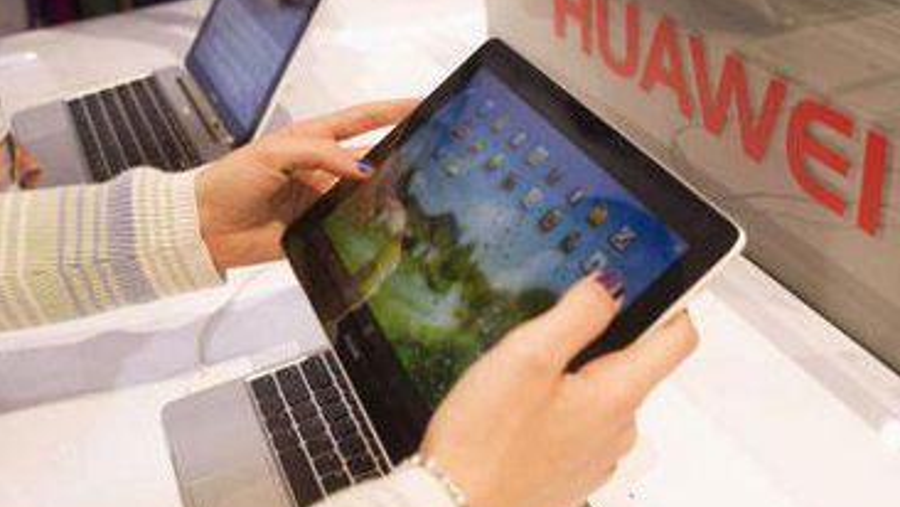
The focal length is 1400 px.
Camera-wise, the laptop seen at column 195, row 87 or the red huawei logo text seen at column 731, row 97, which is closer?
the red huawei logo text
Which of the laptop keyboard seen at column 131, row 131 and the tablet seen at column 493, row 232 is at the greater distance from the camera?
The laptop keyboard, I'd say.
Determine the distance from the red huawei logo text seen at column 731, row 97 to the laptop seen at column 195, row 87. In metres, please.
About 0.533 metres apart.
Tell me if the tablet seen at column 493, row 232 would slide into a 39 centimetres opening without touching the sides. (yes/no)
yes
